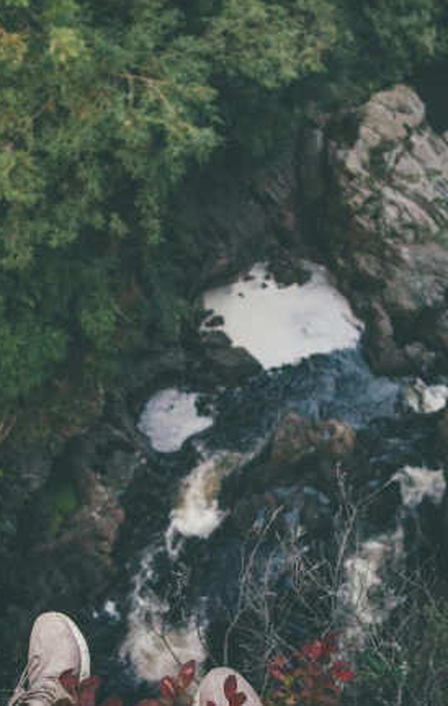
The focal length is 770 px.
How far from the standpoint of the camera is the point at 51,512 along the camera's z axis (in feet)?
32.5

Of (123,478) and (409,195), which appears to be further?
(409,195)

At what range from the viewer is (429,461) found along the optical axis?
11.0m

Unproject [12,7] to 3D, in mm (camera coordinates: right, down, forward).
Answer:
(-2262, -3669, 8292)

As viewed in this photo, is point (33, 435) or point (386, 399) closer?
point (33, 435)

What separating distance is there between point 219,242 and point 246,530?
16.6 feet

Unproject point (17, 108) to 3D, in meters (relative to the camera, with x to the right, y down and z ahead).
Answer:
(-2.25, -2.65, 8.42)

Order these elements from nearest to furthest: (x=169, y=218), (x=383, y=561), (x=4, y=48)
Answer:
(x=4, y=48), (x=383, y=561), (x=169, y=218)

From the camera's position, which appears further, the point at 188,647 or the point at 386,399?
the point at 386,399

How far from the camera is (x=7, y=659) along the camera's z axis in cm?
874

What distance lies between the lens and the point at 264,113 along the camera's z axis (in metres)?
12.3

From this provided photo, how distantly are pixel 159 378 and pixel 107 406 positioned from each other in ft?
4.03

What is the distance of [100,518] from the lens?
990cm

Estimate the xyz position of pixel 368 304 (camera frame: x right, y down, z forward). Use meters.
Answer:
(2.33, -0.76, 12.82)

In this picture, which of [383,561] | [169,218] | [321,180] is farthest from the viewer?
[321,180]

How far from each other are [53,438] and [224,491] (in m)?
2.43

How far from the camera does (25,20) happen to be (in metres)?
8.62

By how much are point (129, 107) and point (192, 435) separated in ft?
15.2

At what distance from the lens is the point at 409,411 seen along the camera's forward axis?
11.7m

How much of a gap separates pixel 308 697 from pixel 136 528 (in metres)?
8.11

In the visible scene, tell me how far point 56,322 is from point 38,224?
162 centimetres

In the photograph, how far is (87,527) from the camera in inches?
387

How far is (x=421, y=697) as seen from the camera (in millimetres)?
3288
